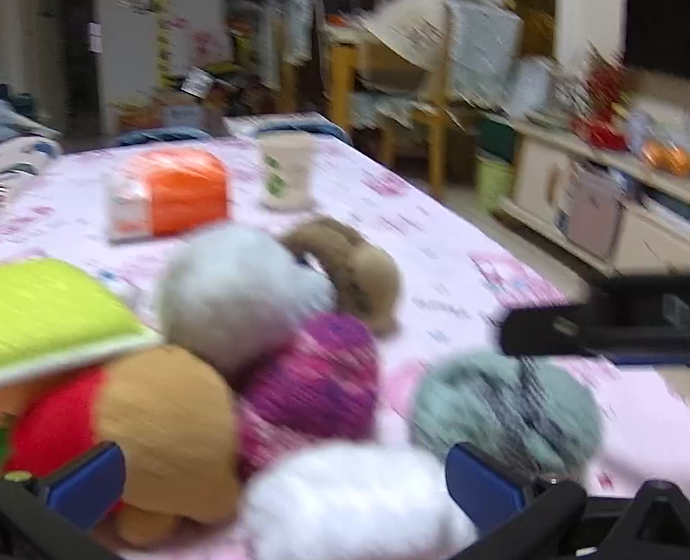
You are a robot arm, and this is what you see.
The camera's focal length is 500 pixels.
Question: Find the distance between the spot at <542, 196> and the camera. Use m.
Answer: About 1.506 m

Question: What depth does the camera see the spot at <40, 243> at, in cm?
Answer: About 40.8 cm

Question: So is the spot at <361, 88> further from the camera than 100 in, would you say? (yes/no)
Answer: No

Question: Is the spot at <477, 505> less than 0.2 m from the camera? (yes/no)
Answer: Yes

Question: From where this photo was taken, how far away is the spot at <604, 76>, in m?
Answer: About 1.337 m

